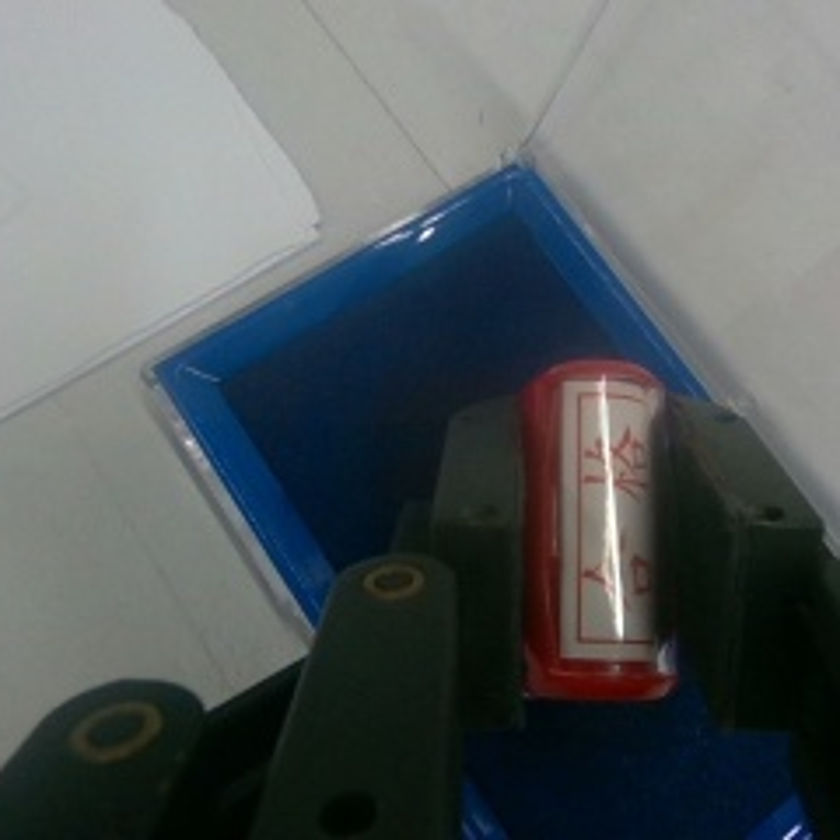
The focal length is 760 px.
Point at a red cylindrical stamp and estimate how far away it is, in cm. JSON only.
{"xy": [600, 656], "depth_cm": 8.2}
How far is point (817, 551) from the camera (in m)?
0.073
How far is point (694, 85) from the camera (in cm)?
18.5
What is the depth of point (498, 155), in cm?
17.3
